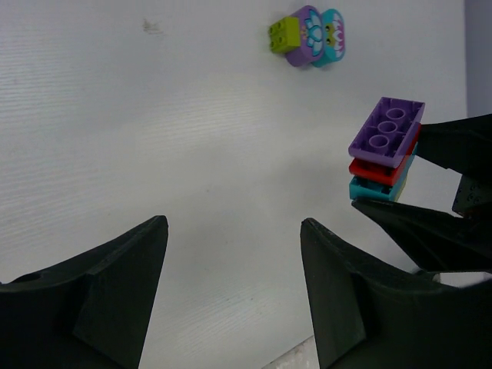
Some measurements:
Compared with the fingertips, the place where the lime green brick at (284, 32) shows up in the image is higher.
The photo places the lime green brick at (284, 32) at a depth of 34.1 cm.
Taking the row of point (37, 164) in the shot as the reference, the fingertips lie below it.
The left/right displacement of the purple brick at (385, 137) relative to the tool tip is 10.2 cm right.
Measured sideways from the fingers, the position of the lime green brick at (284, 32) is 5.2 cm right.
